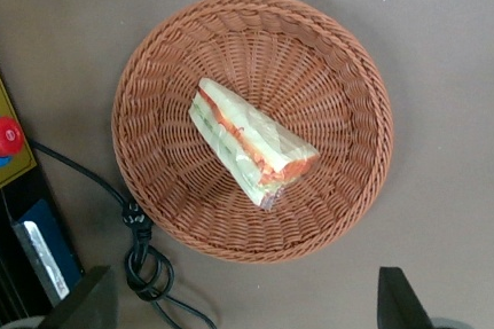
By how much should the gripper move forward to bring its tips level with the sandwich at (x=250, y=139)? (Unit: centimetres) 25.5 cm.
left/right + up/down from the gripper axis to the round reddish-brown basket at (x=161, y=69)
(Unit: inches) 4.6 in to the left, 2.6 in up.
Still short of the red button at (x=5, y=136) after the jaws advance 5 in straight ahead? Yes.
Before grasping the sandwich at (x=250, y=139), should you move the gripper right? No.
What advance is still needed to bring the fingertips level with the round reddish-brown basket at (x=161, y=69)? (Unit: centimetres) 32.5 cm.
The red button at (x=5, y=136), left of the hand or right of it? Left.
